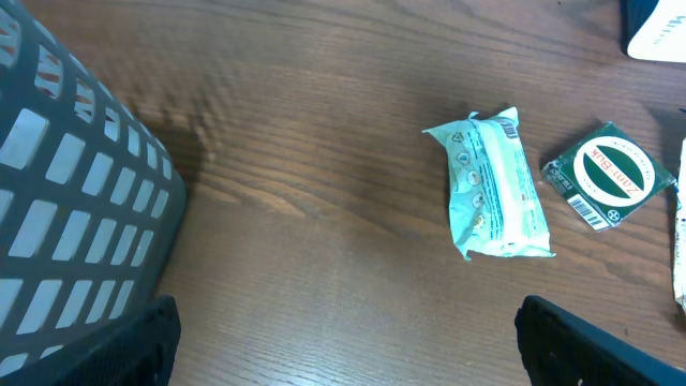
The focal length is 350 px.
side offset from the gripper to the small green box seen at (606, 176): Right by 0.196 m.
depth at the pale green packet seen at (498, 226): 0.247 m.
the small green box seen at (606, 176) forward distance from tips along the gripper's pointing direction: 0.169 m.
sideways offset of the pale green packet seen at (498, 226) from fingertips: Right by 0.109 m.
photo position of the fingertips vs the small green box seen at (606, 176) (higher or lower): Lower.
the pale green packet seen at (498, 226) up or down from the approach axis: Down.
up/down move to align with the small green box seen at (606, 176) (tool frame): Down by 0.030 m.
